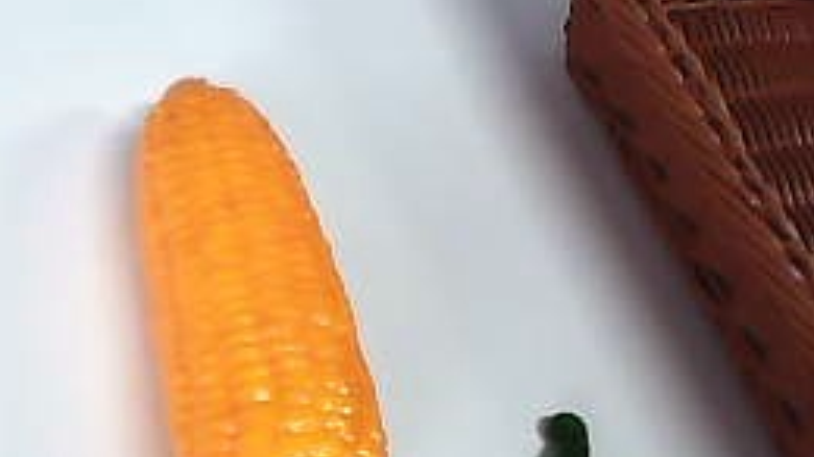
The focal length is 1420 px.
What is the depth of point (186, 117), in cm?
36.3
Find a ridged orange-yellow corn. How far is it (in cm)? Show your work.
Location: (280, 446)
Edge pixels: (158, 345), (352, 309)
Size in pixels = √((352 − 158)² + (345 − 309)²) = 197 px
Actual size ≈ 4.6 cm
Depth = focal length × actual size ÷ size in pixels = 1420 × 4.6 ÷ 197 = 33.2 cm
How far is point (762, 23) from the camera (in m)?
0.501
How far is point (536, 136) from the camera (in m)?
0.454
